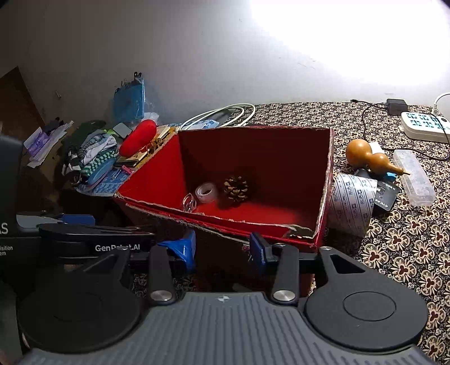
If the picture loses rows of pixels from its top, does the red plush outlast the pine cone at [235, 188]?
no
Would 'it's to the left of the pine cone' be a correct hint for locating the red plush in this photo?
yes
If the camera faces along -z, as in OpenGL, which would have the larger z coordinate, the pine cone or the red plush?
the pine cone
If the red plush is nudged a bit to the left in the camera view, does the horizontal gap between it and the pine cone shrink?
no
If y increases upward from the bottom of the image, is the y of the pine cone minus the y of the red plush negative or positive?
negative
